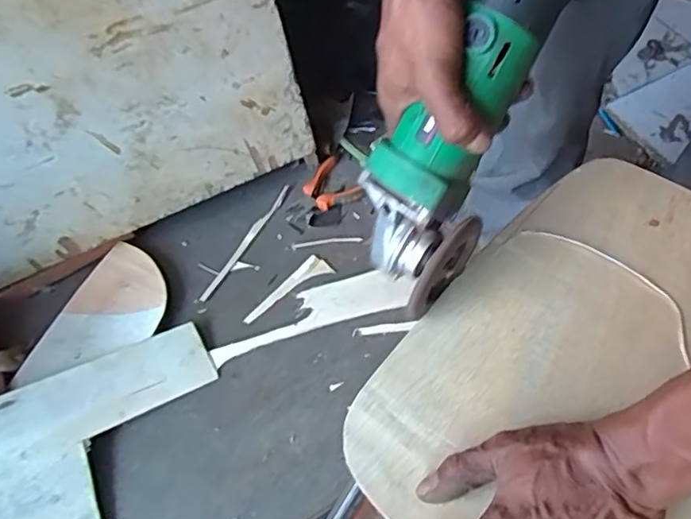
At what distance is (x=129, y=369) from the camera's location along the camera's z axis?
0.868 meters

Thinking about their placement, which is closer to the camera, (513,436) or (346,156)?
(513,436)

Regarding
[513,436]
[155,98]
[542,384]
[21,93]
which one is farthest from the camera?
[155,98]

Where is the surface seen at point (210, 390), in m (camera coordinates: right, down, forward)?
(-0.194, 0.195, 0.861)

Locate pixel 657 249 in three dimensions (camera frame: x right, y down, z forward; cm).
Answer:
(25.1, -0.8, 42.3)

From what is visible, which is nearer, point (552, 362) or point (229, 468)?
point (552, 362)

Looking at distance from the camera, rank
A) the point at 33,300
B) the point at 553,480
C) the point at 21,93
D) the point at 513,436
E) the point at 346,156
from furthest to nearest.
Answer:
1. the point at 346,156
2. the point at 33,300
3. the point at 21,93
4. the point at 513,436
5. the point at 553,480

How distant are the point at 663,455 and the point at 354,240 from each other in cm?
73.5

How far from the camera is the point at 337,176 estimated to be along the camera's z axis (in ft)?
3.547

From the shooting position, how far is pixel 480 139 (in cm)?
35.7

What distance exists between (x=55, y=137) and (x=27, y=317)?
11.96 inches

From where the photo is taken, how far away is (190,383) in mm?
865

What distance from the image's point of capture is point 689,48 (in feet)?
3.695

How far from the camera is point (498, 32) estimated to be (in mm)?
342

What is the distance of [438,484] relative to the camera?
33.3 cm

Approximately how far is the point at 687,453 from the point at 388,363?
19.9 centimetres

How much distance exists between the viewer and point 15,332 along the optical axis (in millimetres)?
928

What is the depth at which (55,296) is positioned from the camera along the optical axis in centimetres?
97.6

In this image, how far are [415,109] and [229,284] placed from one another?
64.2cm

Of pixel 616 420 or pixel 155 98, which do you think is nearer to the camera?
pixel 616 420

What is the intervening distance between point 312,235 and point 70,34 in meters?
0.436

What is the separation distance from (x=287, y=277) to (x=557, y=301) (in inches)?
23.77

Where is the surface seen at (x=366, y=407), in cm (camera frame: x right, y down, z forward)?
(1.6, 10.2, 38.3)
